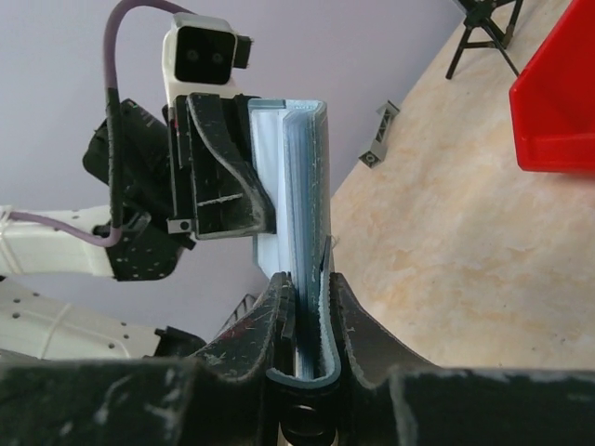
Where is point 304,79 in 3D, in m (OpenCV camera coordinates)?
(0.014, -0.264, 0.742)

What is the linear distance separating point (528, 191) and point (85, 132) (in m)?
0.675

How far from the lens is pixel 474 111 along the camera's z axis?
49.8 centimetres

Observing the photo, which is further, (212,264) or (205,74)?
(212,264)

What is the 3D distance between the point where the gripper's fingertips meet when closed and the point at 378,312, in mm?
301

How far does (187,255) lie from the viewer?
796 millimetres

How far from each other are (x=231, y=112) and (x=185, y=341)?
1.089 feet

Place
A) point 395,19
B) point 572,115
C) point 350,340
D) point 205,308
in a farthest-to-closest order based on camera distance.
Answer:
point 205,308, point 395,19, point 572,115, point 350,340

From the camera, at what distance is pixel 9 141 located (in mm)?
684

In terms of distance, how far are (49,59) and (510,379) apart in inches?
31.67

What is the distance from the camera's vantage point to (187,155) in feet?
0.924

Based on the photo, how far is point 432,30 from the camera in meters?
0.759

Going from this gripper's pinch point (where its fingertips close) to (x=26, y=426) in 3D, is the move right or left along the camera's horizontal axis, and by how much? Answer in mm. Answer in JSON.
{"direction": "left", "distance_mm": 27}

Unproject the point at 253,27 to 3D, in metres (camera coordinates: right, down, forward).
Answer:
(-0.076, -0.340, 0.704)

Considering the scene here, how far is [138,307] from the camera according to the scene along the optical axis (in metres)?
0.801

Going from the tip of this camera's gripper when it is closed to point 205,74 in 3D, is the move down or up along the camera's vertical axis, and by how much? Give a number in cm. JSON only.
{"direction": "up", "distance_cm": 13.1}

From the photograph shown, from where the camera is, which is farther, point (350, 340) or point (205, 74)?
point (205, 74)

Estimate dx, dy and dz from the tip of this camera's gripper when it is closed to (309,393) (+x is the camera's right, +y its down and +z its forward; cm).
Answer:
(-0.4, 0.7, -8.1)

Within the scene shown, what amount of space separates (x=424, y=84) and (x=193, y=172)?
1.821 feet

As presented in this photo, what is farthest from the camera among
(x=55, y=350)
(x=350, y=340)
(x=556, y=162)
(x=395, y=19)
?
(x=395, y=19)

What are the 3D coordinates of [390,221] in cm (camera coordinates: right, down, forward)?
(12.2, -0.2, 51.6)

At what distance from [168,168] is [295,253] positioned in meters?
0.259

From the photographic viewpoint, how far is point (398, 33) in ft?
2.459

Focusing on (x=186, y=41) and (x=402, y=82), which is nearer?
(x=186, y=41)

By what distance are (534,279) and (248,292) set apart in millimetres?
627

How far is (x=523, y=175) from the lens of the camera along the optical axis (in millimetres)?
357

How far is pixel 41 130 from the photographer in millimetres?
689
